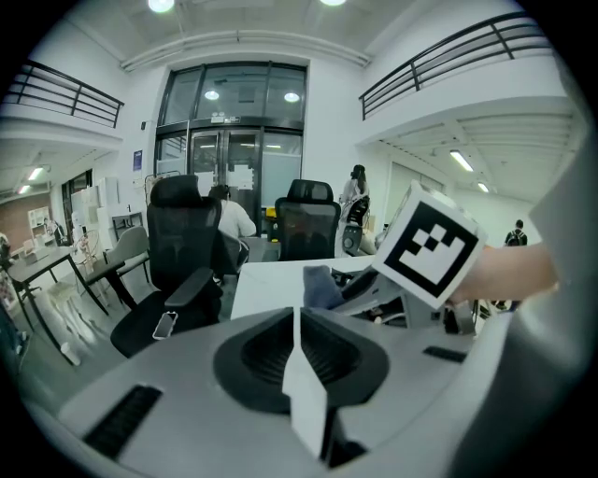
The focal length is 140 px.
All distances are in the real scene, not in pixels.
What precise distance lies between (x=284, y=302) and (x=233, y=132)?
11.580 feet

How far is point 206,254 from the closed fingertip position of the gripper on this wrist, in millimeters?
738

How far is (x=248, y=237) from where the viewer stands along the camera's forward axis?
3.271 metres

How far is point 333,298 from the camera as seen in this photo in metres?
0.179

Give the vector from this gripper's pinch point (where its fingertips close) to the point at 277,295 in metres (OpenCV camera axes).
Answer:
(-0.065, 0.110, 0.273)

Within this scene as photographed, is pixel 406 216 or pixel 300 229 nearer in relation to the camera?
pixel 406 216

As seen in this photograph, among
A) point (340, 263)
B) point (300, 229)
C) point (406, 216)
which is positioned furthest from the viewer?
point (300, 229)

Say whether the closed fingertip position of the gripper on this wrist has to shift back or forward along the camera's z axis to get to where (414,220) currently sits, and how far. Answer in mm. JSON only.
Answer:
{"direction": "back", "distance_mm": 33}

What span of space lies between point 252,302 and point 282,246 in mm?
702

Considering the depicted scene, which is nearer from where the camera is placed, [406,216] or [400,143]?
[406,216]

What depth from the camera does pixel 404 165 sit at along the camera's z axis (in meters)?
3.146

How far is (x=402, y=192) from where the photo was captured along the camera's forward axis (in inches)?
134.91

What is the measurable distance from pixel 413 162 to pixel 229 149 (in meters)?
4.956

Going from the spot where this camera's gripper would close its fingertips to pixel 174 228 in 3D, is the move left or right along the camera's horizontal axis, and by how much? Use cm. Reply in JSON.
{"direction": "left", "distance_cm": 69.3}

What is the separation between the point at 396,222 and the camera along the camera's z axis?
3.34 inches

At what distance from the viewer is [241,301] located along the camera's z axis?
13.55 inches

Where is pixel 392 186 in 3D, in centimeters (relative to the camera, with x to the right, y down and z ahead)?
(264.9, -145.0, 331.1)

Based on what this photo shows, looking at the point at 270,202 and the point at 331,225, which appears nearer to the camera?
the point at 331,225

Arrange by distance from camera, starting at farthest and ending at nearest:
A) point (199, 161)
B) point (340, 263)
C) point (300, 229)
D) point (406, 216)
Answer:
point (199, 161)
point (300, 229)
point (340, 263)
point (406, 216)

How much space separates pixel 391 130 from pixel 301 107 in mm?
2067

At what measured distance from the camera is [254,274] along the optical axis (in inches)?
18.79

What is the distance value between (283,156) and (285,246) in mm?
2670

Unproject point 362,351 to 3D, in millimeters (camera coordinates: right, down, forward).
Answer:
(30, 53, 52)

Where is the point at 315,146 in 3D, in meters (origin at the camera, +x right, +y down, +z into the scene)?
(0.395, -1.982, 2.675)

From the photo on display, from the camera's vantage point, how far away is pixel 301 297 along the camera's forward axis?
0.381 m

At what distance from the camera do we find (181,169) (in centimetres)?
242.8

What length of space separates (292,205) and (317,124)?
8.923ft
